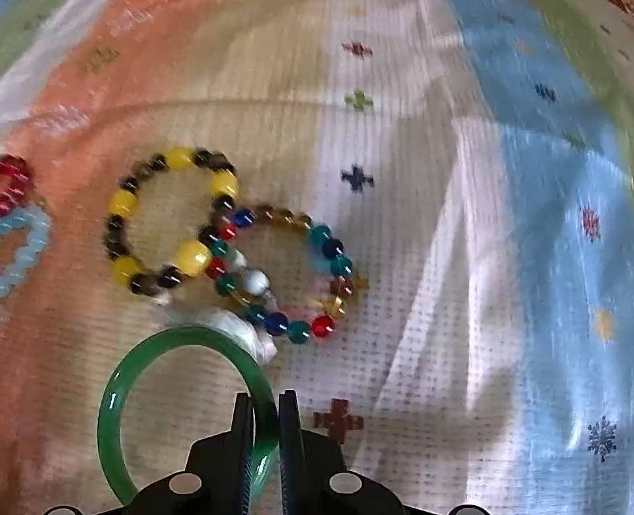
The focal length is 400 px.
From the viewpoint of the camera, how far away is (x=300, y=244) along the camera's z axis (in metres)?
0.18

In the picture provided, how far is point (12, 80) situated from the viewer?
246 mm

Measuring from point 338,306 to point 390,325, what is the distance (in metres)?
0.02

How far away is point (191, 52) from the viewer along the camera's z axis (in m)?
0.25

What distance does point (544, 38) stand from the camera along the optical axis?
300 mm

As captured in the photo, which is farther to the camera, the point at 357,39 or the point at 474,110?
the point at 357,39

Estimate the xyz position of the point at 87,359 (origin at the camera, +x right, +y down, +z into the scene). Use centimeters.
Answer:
(-10.0, 4.3, 15.1)

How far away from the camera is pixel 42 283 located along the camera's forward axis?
0.17 meters

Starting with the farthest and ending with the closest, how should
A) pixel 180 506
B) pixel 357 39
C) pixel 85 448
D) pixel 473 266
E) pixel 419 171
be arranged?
pixel 357 39, pixel 419 171, pixel 473 266, pixel 85 448, pixel 180 506

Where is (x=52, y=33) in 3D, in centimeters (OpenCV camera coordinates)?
(-23.9, -22.7, 27.8)

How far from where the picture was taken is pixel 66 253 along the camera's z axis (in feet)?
0.57

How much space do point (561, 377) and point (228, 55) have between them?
0.27 m

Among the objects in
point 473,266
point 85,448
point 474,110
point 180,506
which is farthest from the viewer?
point 474,110

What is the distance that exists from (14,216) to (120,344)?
0.11 m

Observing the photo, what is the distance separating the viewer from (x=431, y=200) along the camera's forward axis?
7.57 inches

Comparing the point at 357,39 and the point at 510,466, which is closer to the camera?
the point at 510,466

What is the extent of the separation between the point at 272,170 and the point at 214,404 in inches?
4.50

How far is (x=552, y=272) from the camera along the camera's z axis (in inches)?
7.10

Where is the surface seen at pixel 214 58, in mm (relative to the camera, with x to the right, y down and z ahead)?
(-64, -137, 242)

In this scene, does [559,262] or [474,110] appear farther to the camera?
[474,110]

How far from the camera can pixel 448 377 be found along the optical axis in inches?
6.13

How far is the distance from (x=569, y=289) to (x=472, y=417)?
8.8 cm

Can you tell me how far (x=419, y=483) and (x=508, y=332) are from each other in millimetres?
77
